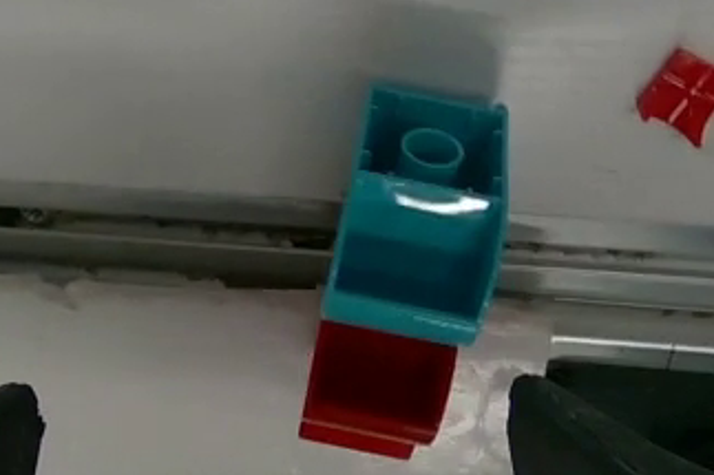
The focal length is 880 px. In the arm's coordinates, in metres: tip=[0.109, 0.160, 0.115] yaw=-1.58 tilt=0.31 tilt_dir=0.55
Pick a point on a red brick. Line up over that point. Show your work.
Red brick: pixel (370, 392)
Where the gripper would land: (345, 142)
Offset right in the picture ≈ 0.012 m
Offset up in the picture ≈ -0.038 m
Picture right, in the arm's axes = (cos(yaw), sin(yaw)) = (cos(-1.58), sin(-1.58)) = (-0.009, -1.000)
Picture up, in the arm's axes = (-sin(yaw), cos(yaw)) = (1.000, -0.009)
Move = offset right × picture right + offset up × picture up = 0.012 × (-0.009, -1.000) + (-0.038) × (1.000, -0.009) = (-0.038, -0.012) m
Target = tip + move = (0.109, 0.160) + (-0.038, -0.012) = (0.071, 0.148) m
Length of the move = √((-0.038)² + (-0.012)²) = 0.040 m
Lined up before the move (within 0.02 m)? 0.040 ≥ 0.02, so no
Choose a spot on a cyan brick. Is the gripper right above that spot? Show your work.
Cyan brick: pixel (421, 199)
Where the gripper would land: (345, 142)
Offset right in the picture ≈ 0.021 m
Offset up in the picture ≈ 0.013 m, ignoring height (the point only appears below the landing spot because of the viewpoint)
Picture right, in the arm's axes = (cos(yaw), sin(yaw)) = (cos(-1.58), sin(-1.58)) = (-0.009, -1.000)
Picture up, in the arm's axes = (-sin(yaw), cos(yaw)) = (1.000, -0.009)
Move = offset right × picture right + offset up × picture up = 0.021 × (-0.009, -1.000) + 0.013 × (1.000, -0.009) = (0.013, -0.021) m
Target = tip + move = (0.109, 0.160) + (0.013, -0.021) = (0.122, 0.139) m
Length of the move = √(0.013² + (-0.021)²) = 0.025 m
Lined up (within 0.02 m)? 0.025 ≥ 0.02, so no
